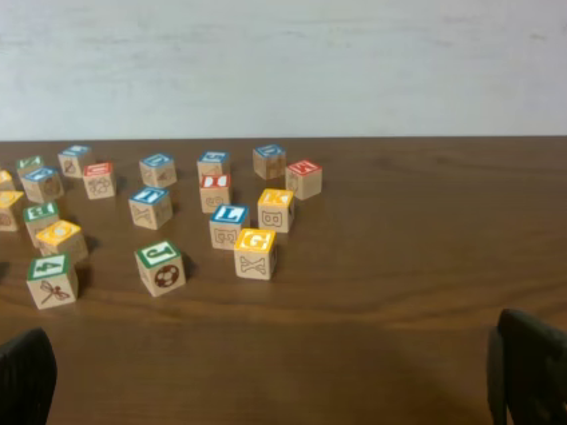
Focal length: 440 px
* **sensor-to-point at <474, 362> distance:** 291 millimetres.
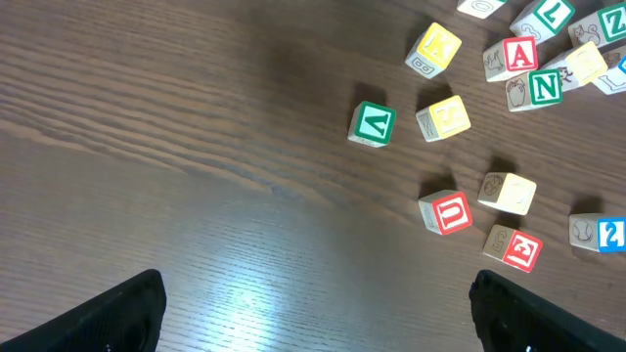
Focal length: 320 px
* **sensor-to-point at <325, 28> distance:** 290 millimetres.
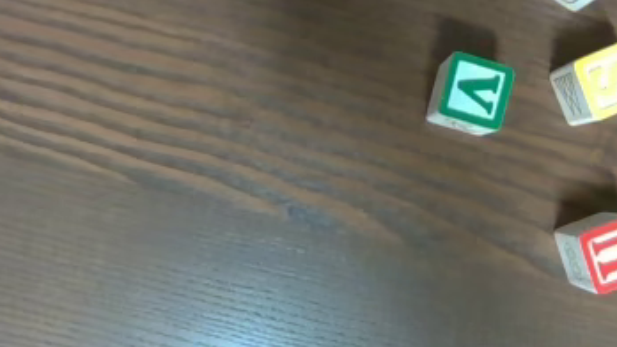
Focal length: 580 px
* **sensor-to-point at <392, 181> distance:** 289 millimetres.
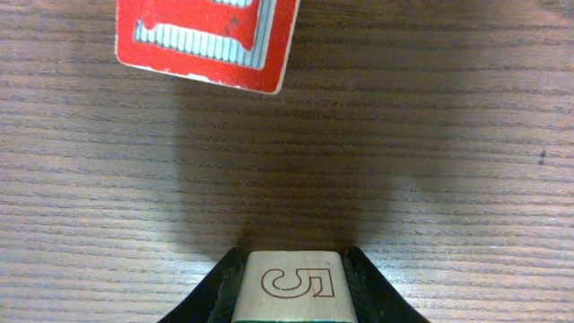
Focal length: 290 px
* **sensor-to-point at <326, 140> distance:** 84 millimetres.
